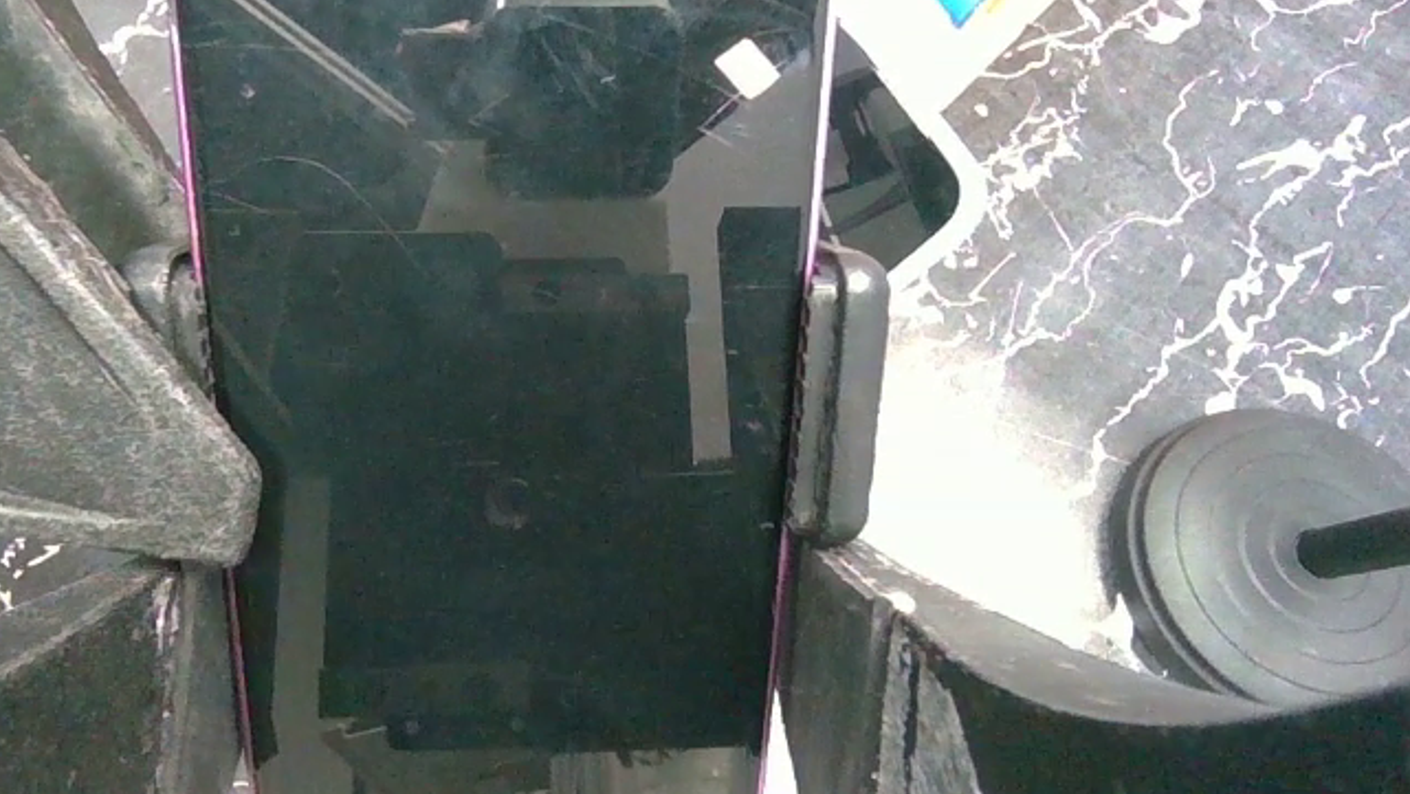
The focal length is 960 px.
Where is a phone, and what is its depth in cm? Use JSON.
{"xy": [504, 53], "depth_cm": 9.3}
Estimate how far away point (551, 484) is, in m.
0.108
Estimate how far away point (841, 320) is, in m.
0.102
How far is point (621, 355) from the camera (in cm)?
10.3
